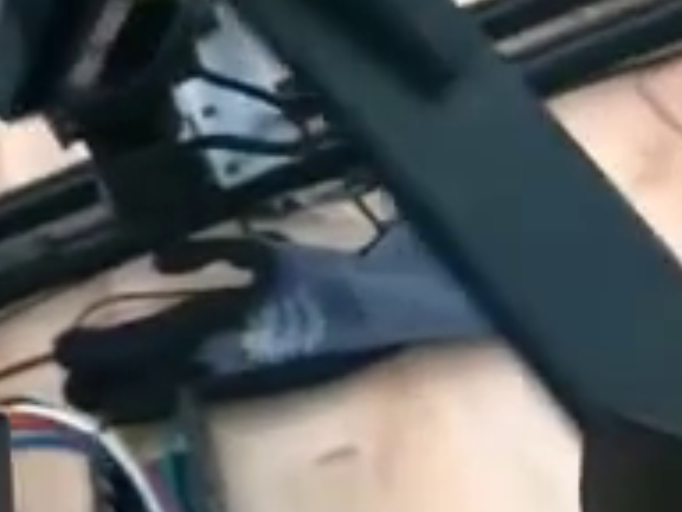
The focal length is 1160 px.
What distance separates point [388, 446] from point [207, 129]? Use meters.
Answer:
0.229 meters.
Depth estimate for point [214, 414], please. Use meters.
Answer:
0.556 meters.
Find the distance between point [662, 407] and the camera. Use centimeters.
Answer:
22.0 centimeters.
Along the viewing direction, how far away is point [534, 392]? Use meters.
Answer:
0.531 meters.
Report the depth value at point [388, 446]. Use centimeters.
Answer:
52.6 centimeters.
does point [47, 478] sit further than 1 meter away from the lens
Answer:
Nope.
